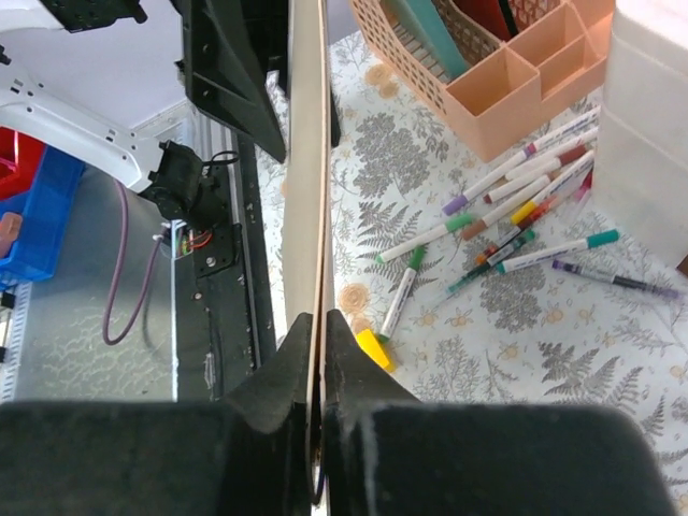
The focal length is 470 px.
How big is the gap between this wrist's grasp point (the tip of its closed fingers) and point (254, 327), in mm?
490

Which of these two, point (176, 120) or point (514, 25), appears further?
point (176, 120)

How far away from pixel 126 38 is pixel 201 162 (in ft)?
1.032

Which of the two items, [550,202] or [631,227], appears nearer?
[631,227]

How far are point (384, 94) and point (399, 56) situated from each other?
73 millimetres

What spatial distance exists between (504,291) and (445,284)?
2.57 inches

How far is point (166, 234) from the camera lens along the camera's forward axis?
76.1 cm

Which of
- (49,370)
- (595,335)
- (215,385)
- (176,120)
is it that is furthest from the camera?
(176,120)

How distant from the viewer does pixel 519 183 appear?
0.551 metres

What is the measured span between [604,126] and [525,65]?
0.485 ft

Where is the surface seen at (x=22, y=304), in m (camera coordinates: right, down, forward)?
(-0.604, 0.088, 0.836)

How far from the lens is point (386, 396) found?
0.080m

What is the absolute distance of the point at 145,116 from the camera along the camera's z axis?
0.912 meters

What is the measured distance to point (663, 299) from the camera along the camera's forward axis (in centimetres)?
45.6

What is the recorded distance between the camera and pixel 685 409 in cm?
41.5

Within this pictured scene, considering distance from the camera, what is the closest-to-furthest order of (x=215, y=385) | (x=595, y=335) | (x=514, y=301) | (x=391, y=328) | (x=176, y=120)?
(x=595, y=335)
(x=514, y=301)
(x=391, y=328)
(x=215, y=385)
(x=176, y=120)

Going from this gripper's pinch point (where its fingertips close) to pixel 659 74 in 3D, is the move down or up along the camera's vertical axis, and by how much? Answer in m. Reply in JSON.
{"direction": "up", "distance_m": 0.141}

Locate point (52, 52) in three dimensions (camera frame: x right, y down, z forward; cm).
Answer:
(-49.4, -34.8, 76.0)

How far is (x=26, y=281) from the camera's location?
840 mm

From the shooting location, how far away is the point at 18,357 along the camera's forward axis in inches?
30.72

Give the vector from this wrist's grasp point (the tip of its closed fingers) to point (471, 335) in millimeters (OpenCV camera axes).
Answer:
(145, 65, 362)

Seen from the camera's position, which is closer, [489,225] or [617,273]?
[617,273]

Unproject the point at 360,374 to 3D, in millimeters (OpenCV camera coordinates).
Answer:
(3, 23, 91)

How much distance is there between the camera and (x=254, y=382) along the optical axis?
8.8cm

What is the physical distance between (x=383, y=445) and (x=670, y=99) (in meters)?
0.378

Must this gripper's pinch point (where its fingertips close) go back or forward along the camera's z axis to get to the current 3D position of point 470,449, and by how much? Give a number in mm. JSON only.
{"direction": "back", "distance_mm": 117}

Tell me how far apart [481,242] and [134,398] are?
20.30 inches
